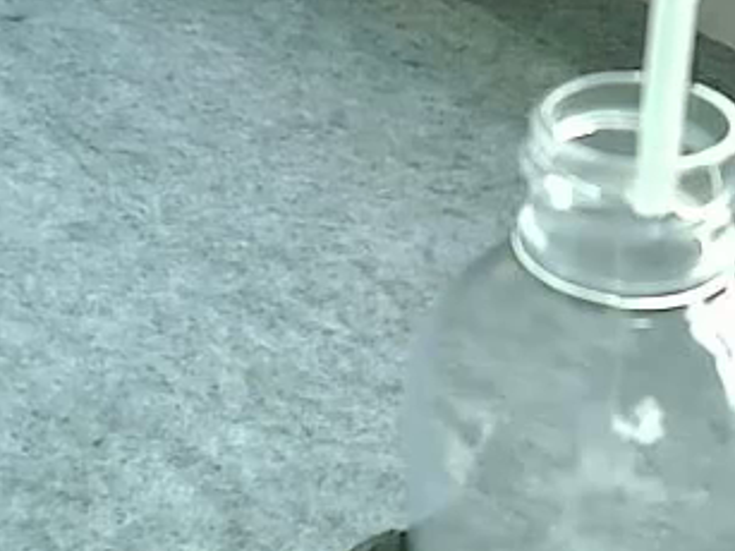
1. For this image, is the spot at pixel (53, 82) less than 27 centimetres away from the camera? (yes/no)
no
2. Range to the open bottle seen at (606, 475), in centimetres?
about 9.9 centimetres
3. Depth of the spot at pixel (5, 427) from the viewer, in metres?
about 0.270 metres
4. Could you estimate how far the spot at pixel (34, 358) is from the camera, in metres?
about 0.290 metres
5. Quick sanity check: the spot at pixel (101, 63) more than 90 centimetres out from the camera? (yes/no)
no
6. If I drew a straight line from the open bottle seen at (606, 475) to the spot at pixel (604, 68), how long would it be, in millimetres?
about 388 millimetres
